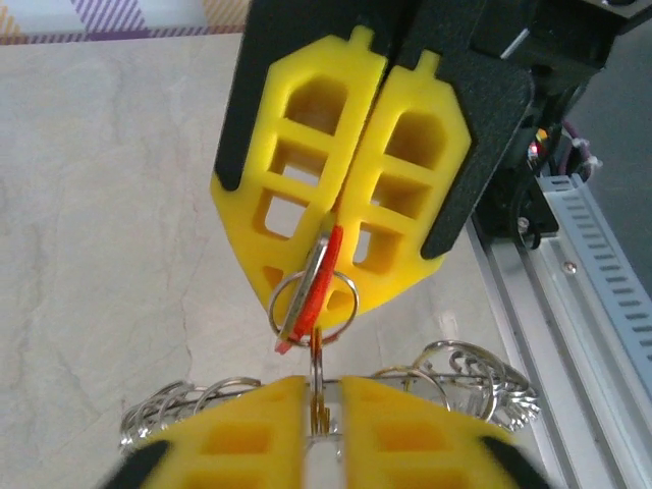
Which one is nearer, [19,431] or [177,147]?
[19,431]

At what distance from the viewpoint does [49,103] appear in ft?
1.527

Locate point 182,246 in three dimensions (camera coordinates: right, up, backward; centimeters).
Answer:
(-12.1, 0.0, -35.2)

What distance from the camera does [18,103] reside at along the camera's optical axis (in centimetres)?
46.6

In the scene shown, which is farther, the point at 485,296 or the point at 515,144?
the point at 515,144

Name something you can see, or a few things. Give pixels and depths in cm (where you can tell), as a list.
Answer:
- keyring (469, 372)
- key (319, 281): 8.0 cm

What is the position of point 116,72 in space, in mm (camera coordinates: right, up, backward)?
(-255, 217, -496)

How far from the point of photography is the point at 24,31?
0.569 metres

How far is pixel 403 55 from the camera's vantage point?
0.072 metres

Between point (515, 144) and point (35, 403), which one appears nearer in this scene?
point (35, 403)

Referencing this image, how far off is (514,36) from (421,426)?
2.83 inches

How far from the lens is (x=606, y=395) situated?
0.279 meters

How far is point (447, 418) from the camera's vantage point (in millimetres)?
70

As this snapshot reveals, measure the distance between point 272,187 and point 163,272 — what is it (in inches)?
11.27

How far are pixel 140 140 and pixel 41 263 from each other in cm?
16.1

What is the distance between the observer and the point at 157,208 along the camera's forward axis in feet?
1.235

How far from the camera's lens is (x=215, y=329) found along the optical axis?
1.014 feet

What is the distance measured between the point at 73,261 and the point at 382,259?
1.119ft
